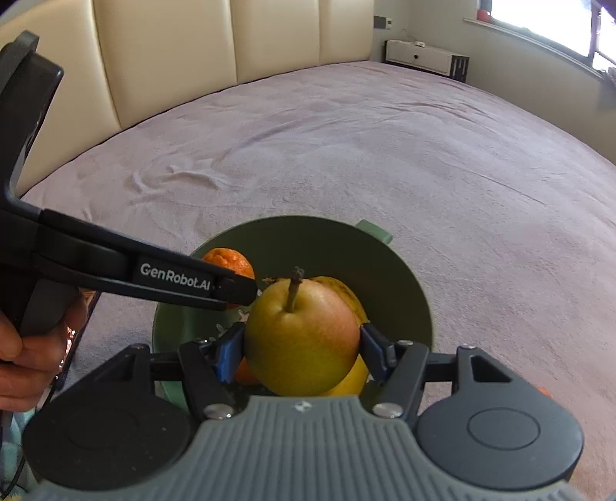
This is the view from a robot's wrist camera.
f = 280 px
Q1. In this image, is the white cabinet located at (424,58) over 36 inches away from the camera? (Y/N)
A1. Y

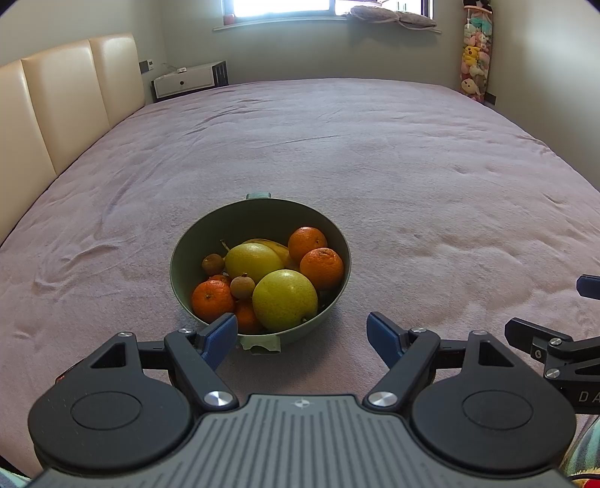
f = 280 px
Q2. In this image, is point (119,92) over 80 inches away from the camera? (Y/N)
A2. N

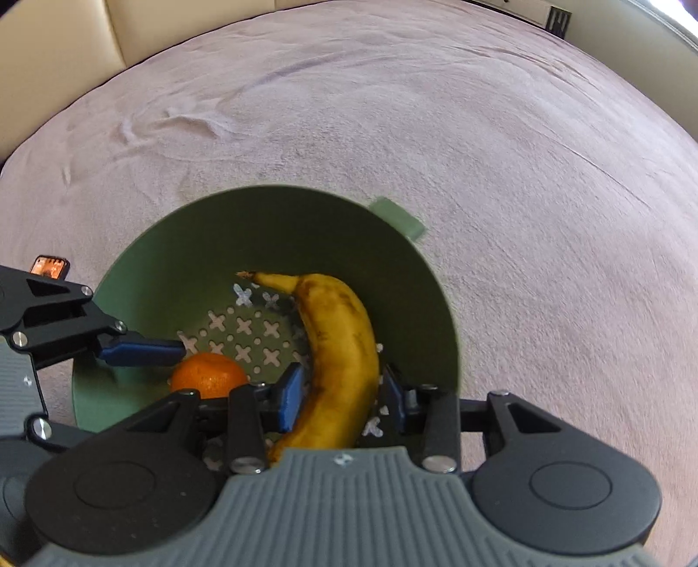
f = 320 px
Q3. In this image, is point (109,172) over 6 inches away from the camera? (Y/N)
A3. Y

